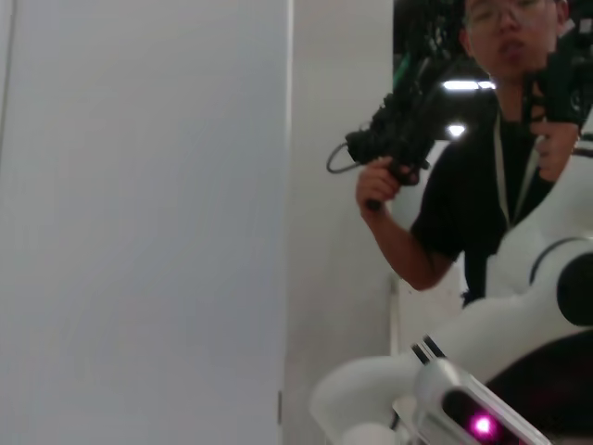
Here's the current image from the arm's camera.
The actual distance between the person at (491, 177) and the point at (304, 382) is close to 25.2 inches.
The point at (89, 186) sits 30.8 inches from the camera.
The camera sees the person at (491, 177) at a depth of 33.7 inches.
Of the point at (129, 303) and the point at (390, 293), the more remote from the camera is the point at (390, 293).
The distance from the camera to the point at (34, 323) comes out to 30.3 inches.
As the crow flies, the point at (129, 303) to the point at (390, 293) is 27.6 inches.
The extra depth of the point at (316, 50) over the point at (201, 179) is 22.6 inches.
